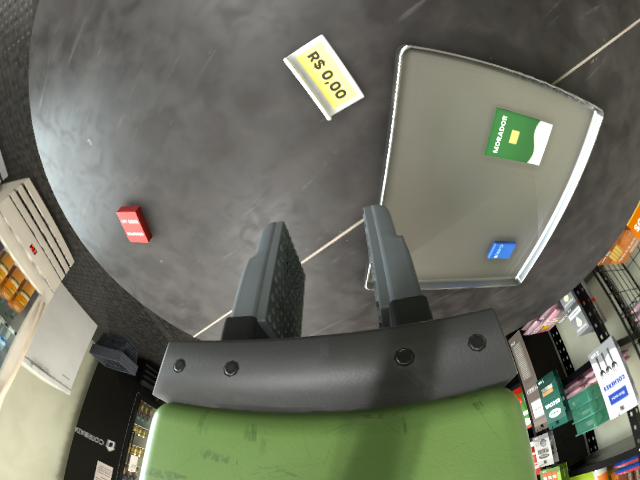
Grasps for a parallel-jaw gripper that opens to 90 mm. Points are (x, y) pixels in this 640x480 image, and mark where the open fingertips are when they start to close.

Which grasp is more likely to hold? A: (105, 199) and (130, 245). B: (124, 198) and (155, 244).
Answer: B

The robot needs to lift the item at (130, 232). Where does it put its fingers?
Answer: [[124, 197], [148, 245]]

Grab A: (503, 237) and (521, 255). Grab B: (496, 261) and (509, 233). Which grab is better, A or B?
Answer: B

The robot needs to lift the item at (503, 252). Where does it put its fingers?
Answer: [[487, 236], [513, 257]]

